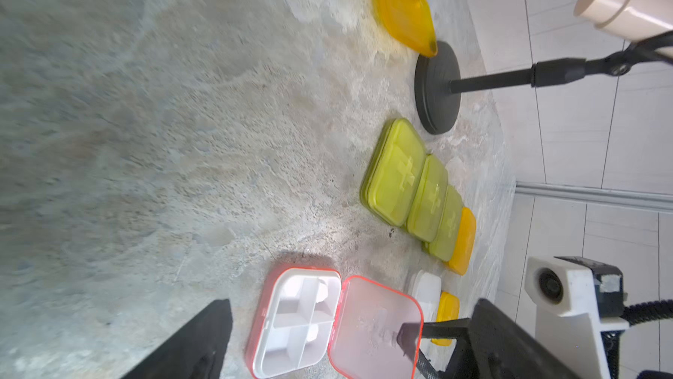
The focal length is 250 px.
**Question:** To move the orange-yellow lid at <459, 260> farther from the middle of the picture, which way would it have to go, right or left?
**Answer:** Right.

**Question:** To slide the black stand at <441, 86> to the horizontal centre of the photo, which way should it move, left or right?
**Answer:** Left.

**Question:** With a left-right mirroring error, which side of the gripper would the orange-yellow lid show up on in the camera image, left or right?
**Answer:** Left.

